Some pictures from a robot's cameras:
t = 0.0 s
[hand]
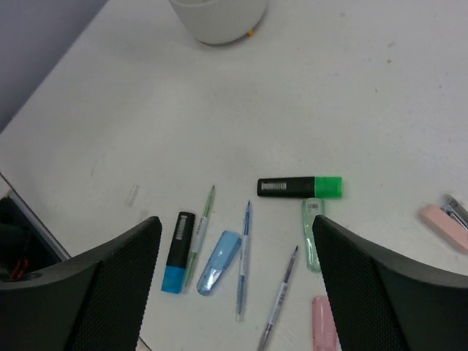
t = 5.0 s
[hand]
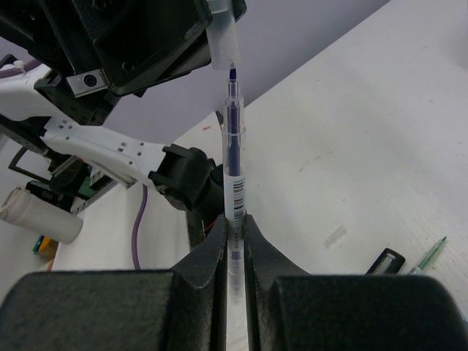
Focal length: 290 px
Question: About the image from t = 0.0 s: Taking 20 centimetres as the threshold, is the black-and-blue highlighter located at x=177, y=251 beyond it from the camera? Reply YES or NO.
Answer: YES

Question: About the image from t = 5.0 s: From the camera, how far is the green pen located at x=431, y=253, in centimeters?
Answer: 30.4 centimetres

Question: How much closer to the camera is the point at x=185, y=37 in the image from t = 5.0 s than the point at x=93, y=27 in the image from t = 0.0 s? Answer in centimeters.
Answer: 49.6 centimetres

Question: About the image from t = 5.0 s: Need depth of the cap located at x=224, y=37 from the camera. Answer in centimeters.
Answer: 9.2 centimetres

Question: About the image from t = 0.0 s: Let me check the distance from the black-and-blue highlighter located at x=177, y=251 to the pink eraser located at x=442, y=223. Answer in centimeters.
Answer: 30.5 centimetres

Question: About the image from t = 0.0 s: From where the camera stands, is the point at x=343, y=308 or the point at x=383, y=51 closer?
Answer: The point at x=343, y=308

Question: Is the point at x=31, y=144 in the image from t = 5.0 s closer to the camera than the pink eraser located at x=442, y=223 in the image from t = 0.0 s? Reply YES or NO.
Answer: NO

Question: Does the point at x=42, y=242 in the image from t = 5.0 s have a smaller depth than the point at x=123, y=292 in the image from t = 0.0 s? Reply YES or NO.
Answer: NO

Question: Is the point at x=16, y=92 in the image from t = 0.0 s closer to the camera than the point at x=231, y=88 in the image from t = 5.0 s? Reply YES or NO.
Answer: NO

